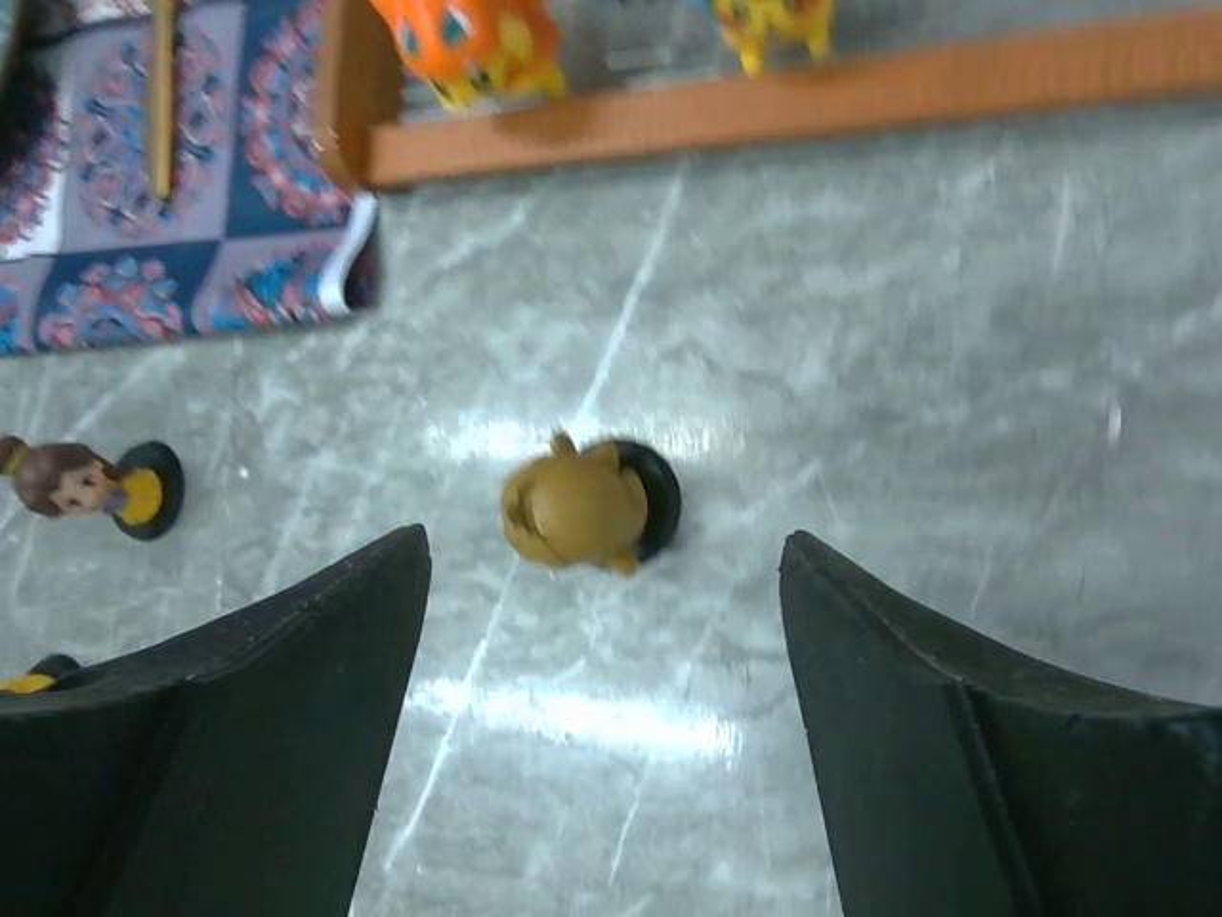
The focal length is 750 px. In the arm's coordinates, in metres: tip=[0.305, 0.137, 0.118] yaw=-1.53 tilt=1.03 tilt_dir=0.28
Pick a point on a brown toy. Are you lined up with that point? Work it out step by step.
Brown toy: at (604, 505)
Where the gripper would land if lowered straight down: (736, 542)
Error right in the image ~ -0.027 m
Error up in the image ~ 0.011 m
Image right, in the arm's axes = (cos(yaw), sin(yaw)) = (cos(-1.53), sin(-1.53)) = (0.041, -0.999)
Image up, in the arm's axes = (-sin(yaw), cos(yaw)) = (0.999, 0.041)
Move = error right * image right + error up * image up = -0.027 * (0.041, -0.999) + 0.011 * (0.999, 0.041) = (0.010, 0.027) m
Target = tip + move = (0.305, 0.137) + (0.010, 0.027) = (0.315, 0.164) m
Distance to move = sqrt(0.010**2 + 0.027**2) = 0.029 m
Lined up (within 0.02 m)? 0.029 >= 0.02, so no
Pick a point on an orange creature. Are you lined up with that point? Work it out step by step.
Orange creature: at (478, 48)
Where the gripper would land if lowered straight down: (736, 542)
Error right in the image ~ -0.054 m
Error up in the image ~ 0.143 m
Image right, in the arm's axes = (cos(yaw), sin(yaw)) = (cos(-1.53), sin(-1.53)) = (0.041, -0.999)
Image up, in the arm's axes = (-sin(yaw), cos(yaw)) = (0.999, 0.041)
Move = error right * image right + error up * image up = -0.054 * (0.041, -0.999) + 0.143 * (0.999, 0.041) = (0.141, 0.060) m
Target = tip + move = (0.305, 0.137) + (0.141, 0.060) = (0.446, 0.197) m
Distance to move = sqrt(0.141**2 + 0.060**2) = 0.153 m
Lined up (within 0.02 m)? 0.153 >= 0.02, so no
